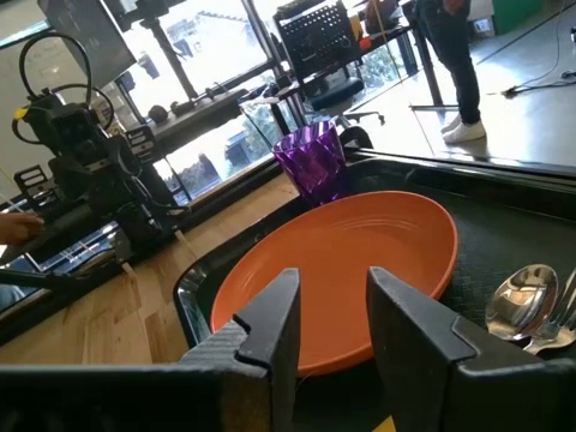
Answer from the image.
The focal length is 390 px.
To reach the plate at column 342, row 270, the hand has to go right.
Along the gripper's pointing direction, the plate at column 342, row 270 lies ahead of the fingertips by 271 millimeters.
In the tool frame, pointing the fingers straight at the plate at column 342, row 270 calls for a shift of 34 millimeters right and 142 millimeters down.
